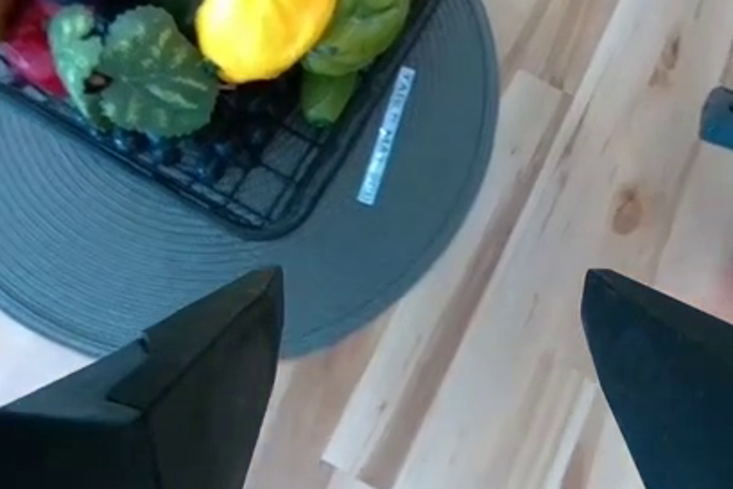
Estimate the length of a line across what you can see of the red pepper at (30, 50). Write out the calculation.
Actual size: about 3.6 cm
Edge pixels: (27, 6), (34, 85)
Apparent size = sqrt((34 - 27)^2 + (85 - 6)^2) = 79 px
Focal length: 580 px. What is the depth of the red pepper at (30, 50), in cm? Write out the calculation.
Distance from the camera = focal length * actual size / apparent size = 580 * 3.6 / 79 = 26.4 cm
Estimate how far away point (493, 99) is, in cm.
38.7
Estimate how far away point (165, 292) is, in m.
0.33
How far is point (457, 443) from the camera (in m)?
0.34
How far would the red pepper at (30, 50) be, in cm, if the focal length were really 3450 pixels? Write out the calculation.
Distance from the camera = focal length * actual size / apparent size = 3450 * 3.6 / 79 = 157.2 cm
